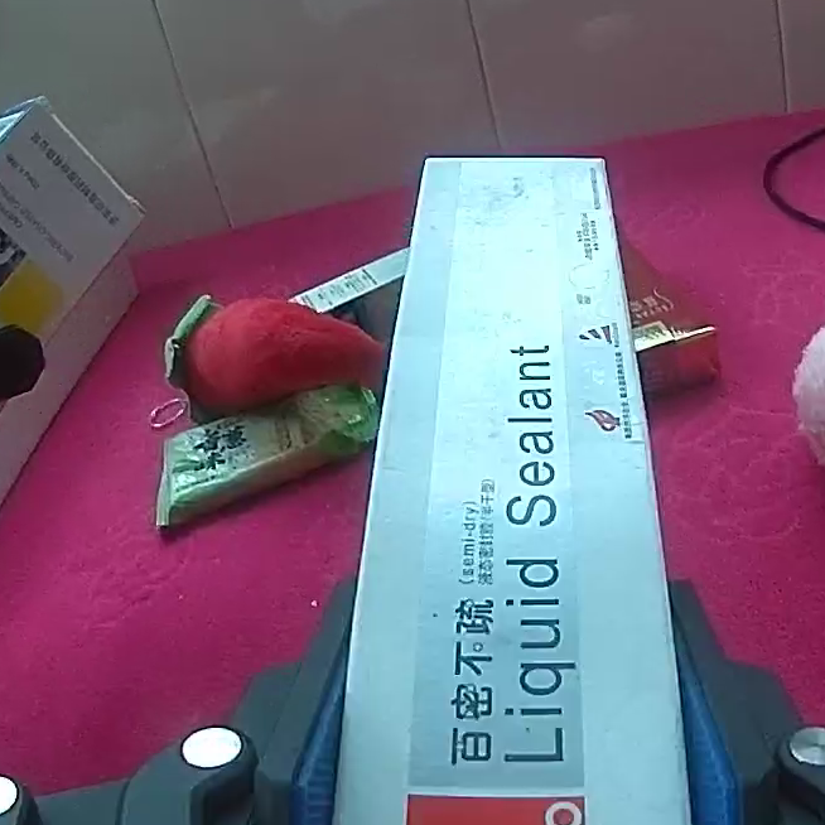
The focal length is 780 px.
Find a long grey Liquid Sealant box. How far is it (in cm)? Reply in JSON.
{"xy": [525, 553], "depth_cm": 10.5}
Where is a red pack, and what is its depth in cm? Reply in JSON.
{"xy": [670, 332], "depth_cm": 26.6}
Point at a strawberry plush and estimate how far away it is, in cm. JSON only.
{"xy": [270, 351], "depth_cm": 27.0}
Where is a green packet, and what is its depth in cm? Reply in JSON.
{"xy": [257, 452], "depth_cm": 27.6}
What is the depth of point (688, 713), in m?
0.089
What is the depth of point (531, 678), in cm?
9.2
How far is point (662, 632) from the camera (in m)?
0.096
